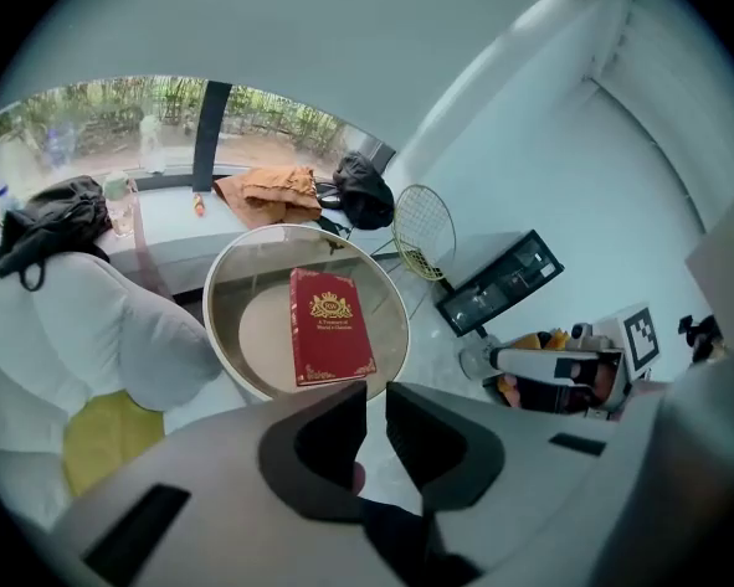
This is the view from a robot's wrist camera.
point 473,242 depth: 164.7 cm
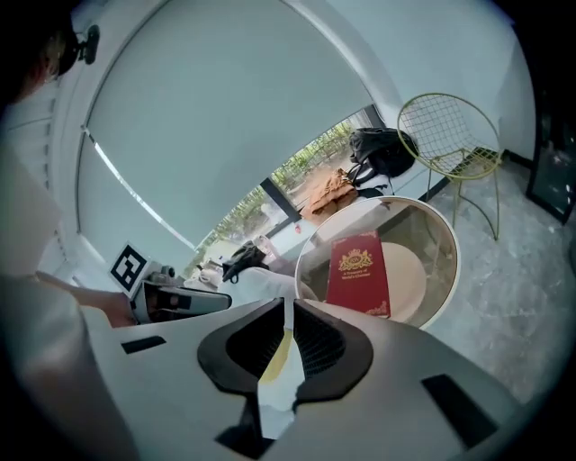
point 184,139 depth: 66.1 cm
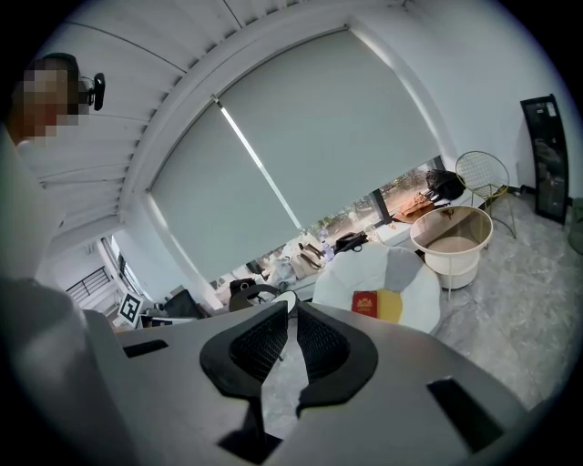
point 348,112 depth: 101.8 cm
